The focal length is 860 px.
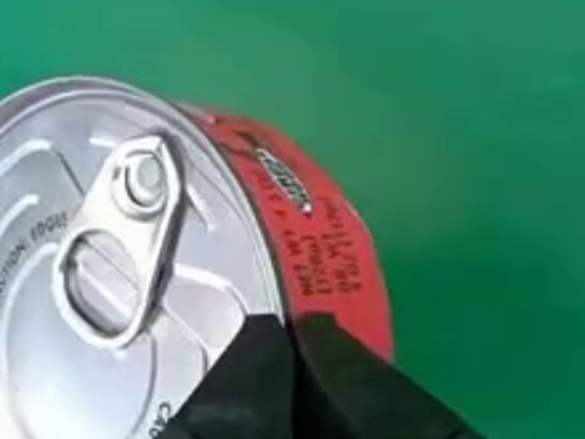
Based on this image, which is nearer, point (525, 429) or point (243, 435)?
point (243, 435)

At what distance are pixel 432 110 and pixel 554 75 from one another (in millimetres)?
28

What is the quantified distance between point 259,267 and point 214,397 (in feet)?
0.12

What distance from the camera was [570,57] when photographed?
0.19m

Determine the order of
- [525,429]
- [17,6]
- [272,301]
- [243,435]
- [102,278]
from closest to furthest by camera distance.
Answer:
[243,435]
[272,301]
[102,278]
[525,429]
[17,6]

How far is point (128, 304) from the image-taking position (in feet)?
0.42

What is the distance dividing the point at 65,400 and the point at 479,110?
116mm

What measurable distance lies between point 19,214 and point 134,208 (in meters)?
0.03

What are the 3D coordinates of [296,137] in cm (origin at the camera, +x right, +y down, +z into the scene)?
(0.1, -2.1, 22.4)

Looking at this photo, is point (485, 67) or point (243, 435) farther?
point (485, 67)

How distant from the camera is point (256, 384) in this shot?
3.23 inches

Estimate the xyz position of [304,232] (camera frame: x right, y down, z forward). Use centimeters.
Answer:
(0.1, 0.2, 11.8)

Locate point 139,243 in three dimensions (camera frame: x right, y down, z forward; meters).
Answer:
(-0.023, 0.004, 0.126)

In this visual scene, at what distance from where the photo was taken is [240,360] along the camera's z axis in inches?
3.49

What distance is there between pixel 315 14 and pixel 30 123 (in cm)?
10.8

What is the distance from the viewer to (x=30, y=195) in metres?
0.14

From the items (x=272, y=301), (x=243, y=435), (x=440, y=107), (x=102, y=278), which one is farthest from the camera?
(x=440, y=107)

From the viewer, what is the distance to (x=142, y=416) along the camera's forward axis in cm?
12.6

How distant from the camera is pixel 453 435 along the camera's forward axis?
0.07m

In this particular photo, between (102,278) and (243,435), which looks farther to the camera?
(102,278)

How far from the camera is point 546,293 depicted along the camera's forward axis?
18.7cm

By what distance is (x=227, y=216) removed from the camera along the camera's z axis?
120mm
